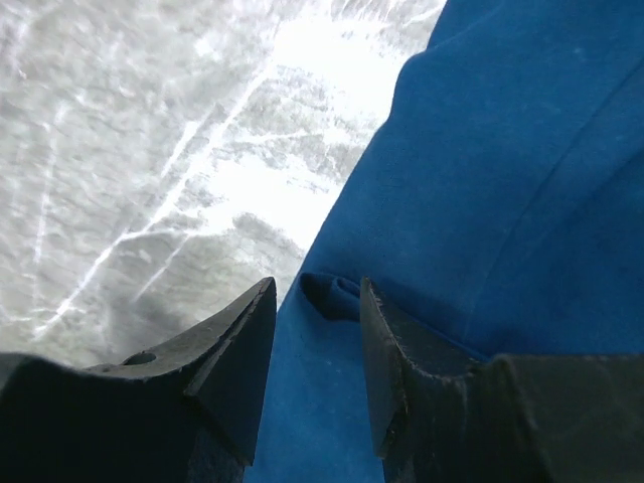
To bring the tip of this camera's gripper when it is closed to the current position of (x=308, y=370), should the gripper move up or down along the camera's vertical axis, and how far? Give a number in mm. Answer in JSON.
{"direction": "down", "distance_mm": 42}

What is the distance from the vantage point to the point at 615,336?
5.51 inches

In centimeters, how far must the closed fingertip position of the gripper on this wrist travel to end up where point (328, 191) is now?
4.8

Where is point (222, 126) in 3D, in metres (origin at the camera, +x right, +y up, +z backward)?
(-0.050, 0.053, -0.186)

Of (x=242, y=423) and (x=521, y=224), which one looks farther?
(x=521, y=224)

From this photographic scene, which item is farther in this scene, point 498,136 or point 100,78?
point 100,78

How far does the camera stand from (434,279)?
0.15m

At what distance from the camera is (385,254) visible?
0.506 feet

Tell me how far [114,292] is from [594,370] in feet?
0.79

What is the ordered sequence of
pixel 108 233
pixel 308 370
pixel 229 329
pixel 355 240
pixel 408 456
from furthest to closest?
pixel 108 233 > pixel 308 370 > pixel 355 240 > pixel 229 329 > pixel 408 456

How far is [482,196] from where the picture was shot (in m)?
0.14

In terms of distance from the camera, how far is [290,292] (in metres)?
0.18

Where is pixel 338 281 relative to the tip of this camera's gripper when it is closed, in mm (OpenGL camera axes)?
(9, 1, -16)

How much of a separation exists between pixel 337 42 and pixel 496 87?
0.07 m

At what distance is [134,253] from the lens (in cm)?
21.5

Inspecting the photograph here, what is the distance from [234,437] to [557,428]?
0.259 ft

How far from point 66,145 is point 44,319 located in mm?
112

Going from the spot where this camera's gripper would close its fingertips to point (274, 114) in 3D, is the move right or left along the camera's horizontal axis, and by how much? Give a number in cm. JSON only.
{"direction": "left", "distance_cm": 2.0}

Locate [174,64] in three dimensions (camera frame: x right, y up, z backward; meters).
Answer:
(-0.074, 0.083, -0.187)

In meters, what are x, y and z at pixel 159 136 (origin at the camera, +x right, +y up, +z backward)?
(-0.085, 0.052, -0.197)

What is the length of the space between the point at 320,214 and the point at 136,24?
0.13m

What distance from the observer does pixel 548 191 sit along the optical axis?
0.423 ft

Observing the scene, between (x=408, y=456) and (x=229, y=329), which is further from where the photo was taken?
(x=229, y=329)

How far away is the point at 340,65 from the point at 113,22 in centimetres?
11.9

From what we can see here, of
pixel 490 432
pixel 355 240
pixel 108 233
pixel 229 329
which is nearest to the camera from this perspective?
pixel 490 432

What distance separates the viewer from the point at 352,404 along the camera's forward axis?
17.9 centimetres

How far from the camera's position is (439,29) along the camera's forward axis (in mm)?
140
